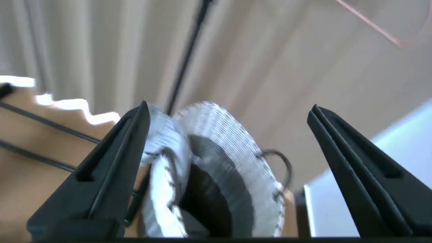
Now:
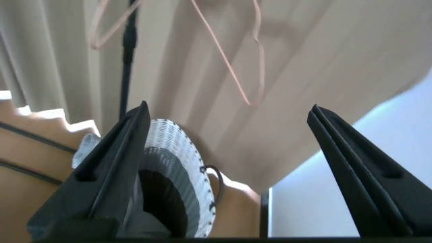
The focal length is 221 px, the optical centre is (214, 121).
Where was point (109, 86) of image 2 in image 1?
[142, 71]
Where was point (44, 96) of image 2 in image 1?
[68, 85]
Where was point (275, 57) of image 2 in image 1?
[334, 33]
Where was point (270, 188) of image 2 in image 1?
[305, 185]
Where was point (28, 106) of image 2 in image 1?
[48, 95]
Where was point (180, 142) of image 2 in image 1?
[226, 129]
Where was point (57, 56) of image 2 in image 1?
[89, 35]
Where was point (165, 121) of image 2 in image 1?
[211, 104]
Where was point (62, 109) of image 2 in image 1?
[84, 100]
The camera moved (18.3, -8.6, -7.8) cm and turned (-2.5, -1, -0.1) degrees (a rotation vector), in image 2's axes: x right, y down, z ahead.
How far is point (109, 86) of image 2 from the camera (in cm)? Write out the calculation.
In image 1: (142, 71)
Lens distortion: small
Without the rotation = (142, 71) rotated by (2.5, 1, 0.1) degrees = (146, 61)
Parallax in x = 146 - 109 = 37 px
Pixels from centre = 146 - 214 = -68 px
Depth = (focal length * move right - pixels from centre * move ahead) / parallax = (221 * 18.3 - (-68) * (-7.8)) / 37 = (4044.3 - 530.4) / 37 = 3513.9 / 37 = 95.0 cm
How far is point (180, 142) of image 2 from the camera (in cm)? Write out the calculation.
In image 1: (226, 129)
Lens distortion: small
Without the rotation = (226, 129) rotated by (2.5, 1, 0.1) degrees = (230, 119)
Parallax in x = 230 - 180 = 50 px
Pixels from centre = 230 - 214 = 16 px
Depth = (focal length * move right - pixels from centre * move ahead) / parallax = (221 * 18.3 - 16 * (-7.8)) / 50 = (4044.3 - (-124.8)) / 50 = 4169.1 / 50 = 83.4 cm
